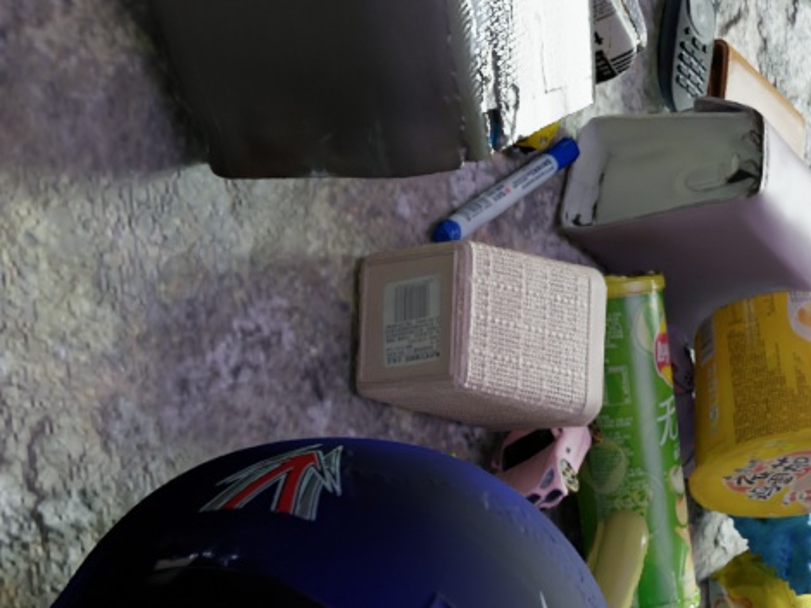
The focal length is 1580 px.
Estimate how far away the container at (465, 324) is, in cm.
85.0
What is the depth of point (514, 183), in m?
0.926
